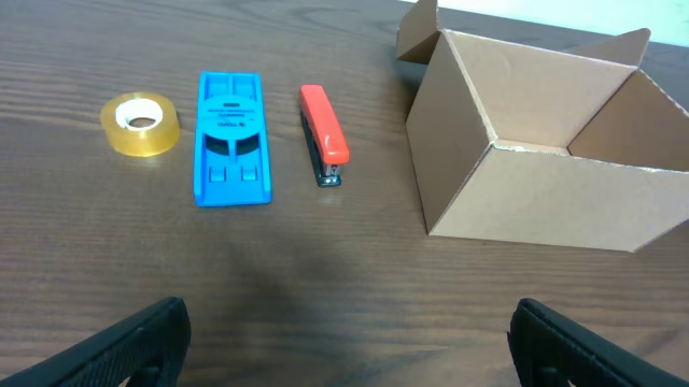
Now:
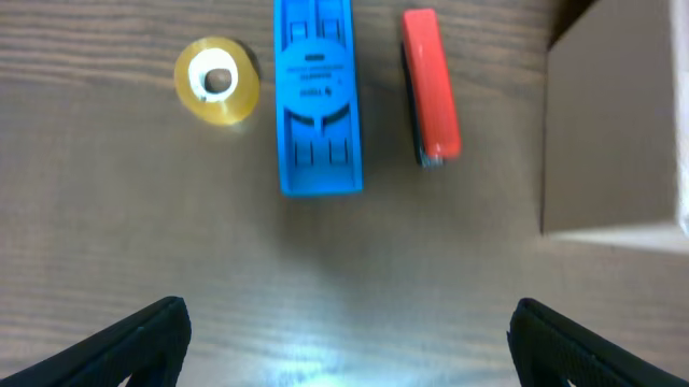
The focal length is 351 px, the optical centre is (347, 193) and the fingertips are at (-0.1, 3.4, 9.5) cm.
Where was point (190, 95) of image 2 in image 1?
[113, 125]
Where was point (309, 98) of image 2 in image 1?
[225, 127]
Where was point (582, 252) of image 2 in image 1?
[463, 246]
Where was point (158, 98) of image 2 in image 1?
[77, 136]
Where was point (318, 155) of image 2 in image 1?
[230, 175]
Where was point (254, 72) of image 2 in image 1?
[177, 120]
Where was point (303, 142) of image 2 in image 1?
[217, 167]
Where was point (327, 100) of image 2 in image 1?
[240, 129]
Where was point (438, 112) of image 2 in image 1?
[331, 133]
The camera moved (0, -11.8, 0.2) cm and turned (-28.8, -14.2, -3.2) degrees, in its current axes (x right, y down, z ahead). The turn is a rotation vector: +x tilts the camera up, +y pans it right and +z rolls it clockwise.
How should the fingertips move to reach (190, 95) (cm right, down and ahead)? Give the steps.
In image 1: (113, 125)
Lens distortion: small
Without the rotation = (113, 125) rotated by (28.8, 14.2, 3.2) degrees = (192, -86)
Shift in y = -86 - 95 = -181 px
Pixels from centre = -86 - 193 = -279 px
Depth = (focal length * move down - pixels from centre * move ahead) / shift = (351 * (-11.8) - (-279) * 0.2) / (-181) = (-4141.8 - (-55.8)) / (-181) = -4086 / (-181) = 22.6 cm
Right of the camera: about -10.2 cm
Down from the camera: about -6.4 cm
Offset = (right, down, depth) - fingertips = (-10.2, -6.4, 22.6) - (-0.1, 3.4, 9.5) = (-10.1, -9.8, 13.1) cm
Between the fingers? no
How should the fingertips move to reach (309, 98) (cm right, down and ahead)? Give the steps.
In image 1: (225, 127)
Lens distortion: small
Without the rotation = (225, 127) rotated by (28.8, 14.2, 3.2) degrees = (309, -91)
Shift in y = -91 - 98 = -189 px
Pixels from centre = -91 - 193 = -284 px
Depth = (focal length * move down - pixels from centre * move ahead) / shift = (351 * (-11.8) - (-284) * 0.2) / (-189) = (-4141.8 - (-56.8)) / (-189) = -4085 / (-189) = 21.6 cm
Right of the camera = (x - centre x) * depth / focal length = (309 - 347) * 21.6 / 351 = -2.3 cm
Down from the camera = (y - centre y) * depth / focal length = (98 - 193) * 21.6 / 351 = -5.8 cm
Offset = (right, down, depth) - fingertips = (-2.3, -5.8, 21.6) - (-0.1, 3.4, 9.5) = (-2.2, -9.2, 12.1) cm
Between the fingers? no
